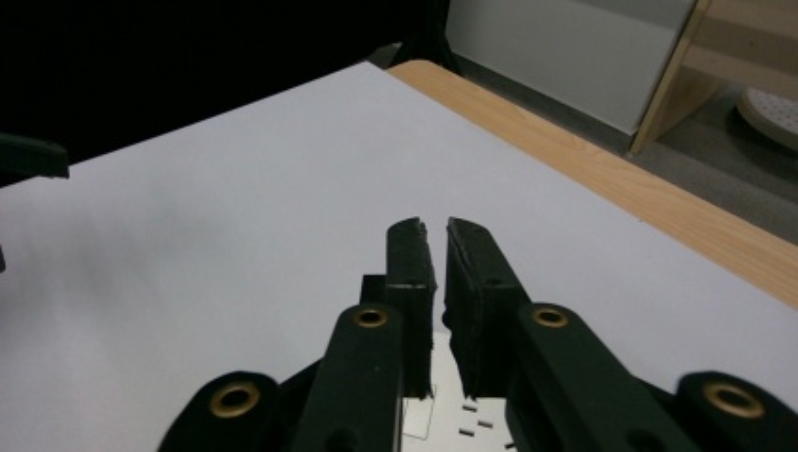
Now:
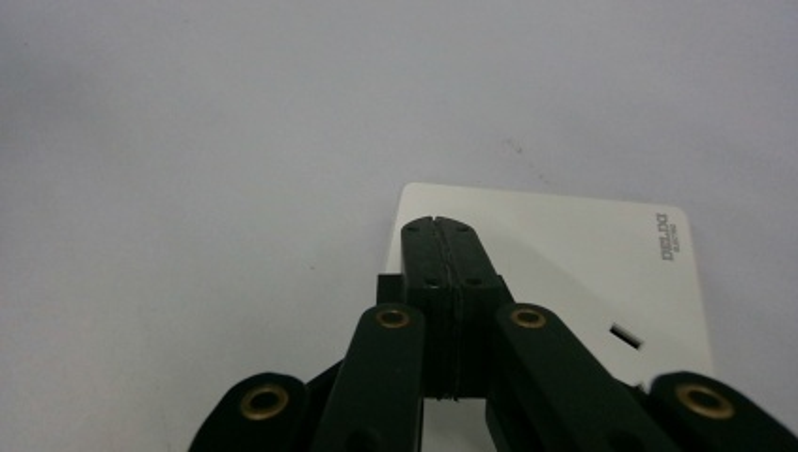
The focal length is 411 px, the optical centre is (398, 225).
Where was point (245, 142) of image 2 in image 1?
[316, 288]
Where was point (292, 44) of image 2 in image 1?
[346, 227]
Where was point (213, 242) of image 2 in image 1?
[296, 349]
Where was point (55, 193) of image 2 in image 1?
[197, 307]
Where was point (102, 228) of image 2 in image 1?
[228, 334]
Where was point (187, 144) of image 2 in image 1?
[280, 285]
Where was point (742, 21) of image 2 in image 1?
[605, 248]
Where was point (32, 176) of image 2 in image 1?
[183, 295]
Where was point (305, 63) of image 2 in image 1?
[354, 241]
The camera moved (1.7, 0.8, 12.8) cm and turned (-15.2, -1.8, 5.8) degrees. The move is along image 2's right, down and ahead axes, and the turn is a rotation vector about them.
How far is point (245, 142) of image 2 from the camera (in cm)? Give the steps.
In image 1: (316, 288)
Lens distortion: small
Corrected for the turn = (316, 288) rotated by (15.2, 1.8, -5.8) degrees = (331, 186)
Shift in x = 331 - 245 = 86 px
Pixels from centre = 331 - 398 = -67 px
Depth = (focal length * move right - pixels from centre * move ahead) / shift = (411 * 1.7 - (-67) * 12.8) / 86 = (698.7 - (-857.6)) / 86 = 1556.3 / 86 = 18.1 cm
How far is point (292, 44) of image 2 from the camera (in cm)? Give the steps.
In image 1: (346, 227)
Lens distortion: small
Corrected for the turn = (346, 227) rotated by (15.2, 1.8, -5.8) degrees = (352, 121)
Shift in y = 121 - 44 = 77 px
Pixels from centre = 121 - 225 = -104 px
Depth = (focal length * move down - pixels from centre * move ahead) / shift = (411 * 0.8 - (-104) * 12.8) / 77 = (328.8 - (-1331.2)) / 77 = 1660 / 77 = 21.6 cm
